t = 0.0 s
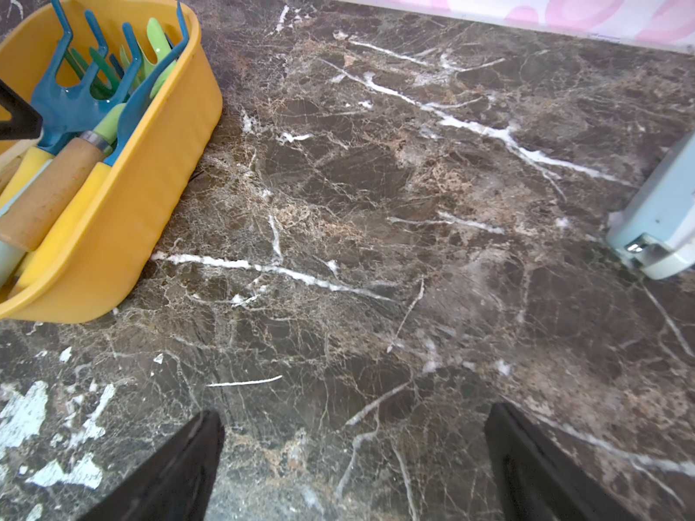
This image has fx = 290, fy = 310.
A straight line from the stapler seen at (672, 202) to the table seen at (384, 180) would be 178 mm long.
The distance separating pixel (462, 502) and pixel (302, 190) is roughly 217 mm.
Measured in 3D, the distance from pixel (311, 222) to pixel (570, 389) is 196 mm.
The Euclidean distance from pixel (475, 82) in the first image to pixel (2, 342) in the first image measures 424 mm.
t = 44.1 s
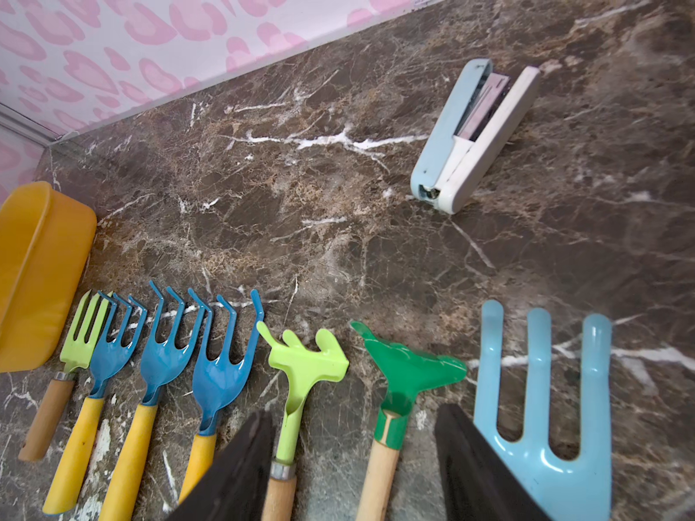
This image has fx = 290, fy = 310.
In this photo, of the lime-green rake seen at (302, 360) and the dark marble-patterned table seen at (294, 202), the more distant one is the dark marble-patterned table.
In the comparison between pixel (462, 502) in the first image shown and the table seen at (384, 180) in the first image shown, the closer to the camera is pixel (462, 502) in the first image shown.
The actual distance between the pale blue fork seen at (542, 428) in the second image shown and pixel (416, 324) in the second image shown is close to 88 mm.
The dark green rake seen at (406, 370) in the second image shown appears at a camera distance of 198 mm.
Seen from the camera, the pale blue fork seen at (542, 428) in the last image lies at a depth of 162 mm.
